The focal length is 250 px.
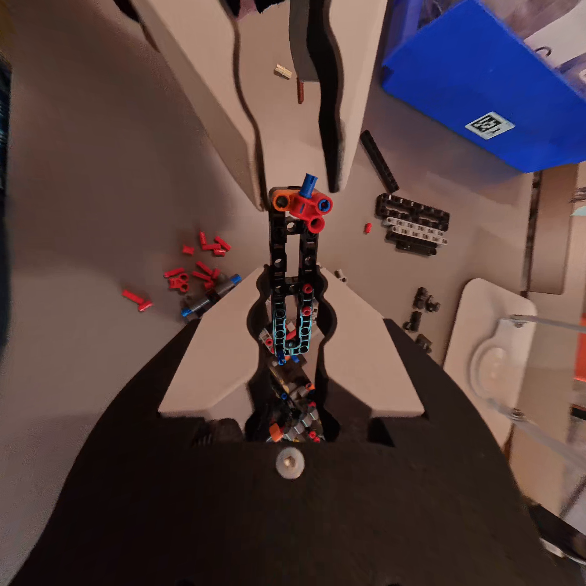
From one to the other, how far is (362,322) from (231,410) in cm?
5.4

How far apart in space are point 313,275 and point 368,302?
0.16 m

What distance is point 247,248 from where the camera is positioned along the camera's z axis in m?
0.23

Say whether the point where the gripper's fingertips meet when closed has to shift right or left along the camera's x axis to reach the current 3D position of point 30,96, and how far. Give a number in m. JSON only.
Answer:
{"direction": "left", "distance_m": 0.184}

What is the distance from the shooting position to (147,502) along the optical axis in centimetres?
4.4

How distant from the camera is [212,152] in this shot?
214 mm

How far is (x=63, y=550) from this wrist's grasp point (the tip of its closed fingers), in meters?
0.13

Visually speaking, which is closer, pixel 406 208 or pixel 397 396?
pixel 397 396

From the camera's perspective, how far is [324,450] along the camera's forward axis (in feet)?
0.17

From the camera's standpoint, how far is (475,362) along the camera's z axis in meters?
0.33

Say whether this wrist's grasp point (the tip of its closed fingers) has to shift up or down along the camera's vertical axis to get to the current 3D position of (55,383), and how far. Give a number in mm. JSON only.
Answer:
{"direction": "down", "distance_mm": 83}

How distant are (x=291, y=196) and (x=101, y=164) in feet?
0.59

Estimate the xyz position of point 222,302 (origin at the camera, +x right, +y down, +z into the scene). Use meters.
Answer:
(-0.029, 0.004, 0.102)

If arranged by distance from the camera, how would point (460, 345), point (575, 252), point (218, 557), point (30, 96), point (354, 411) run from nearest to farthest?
point (218, 557)
point (354, 411)
point (30, 96)
point (460, 345)
point (575, 252)

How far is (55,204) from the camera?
0.18m

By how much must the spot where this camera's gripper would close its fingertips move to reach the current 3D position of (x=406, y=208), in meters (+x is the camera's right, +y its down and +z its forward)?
(0.131, -0.083, 0.133)

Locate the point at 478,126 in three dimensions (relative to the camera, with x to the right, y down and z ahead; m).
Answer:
(0.216, -0.194, 0.287)

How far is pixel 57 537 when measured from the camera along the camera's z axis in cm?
4.3

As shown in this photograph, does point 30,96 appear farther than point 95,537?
Yes

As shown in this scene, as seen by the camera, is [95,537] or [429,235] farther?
[429,235]

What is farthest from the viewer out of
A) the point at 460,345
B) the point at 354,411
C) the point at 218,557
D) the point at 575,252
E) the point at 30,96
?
the point at 575,252

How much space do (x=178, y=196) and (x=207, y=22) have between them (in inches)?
6.23

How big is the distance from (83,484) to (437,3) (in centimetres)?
37.3

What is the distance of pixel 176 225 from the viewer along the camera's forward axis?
207 millimetres

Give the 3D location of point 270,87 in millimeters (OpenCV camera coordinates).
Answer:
(-21, -190, 228)

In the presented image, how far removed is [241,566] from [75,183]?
24.4 cm

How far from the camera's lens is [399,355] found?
7.9 cm
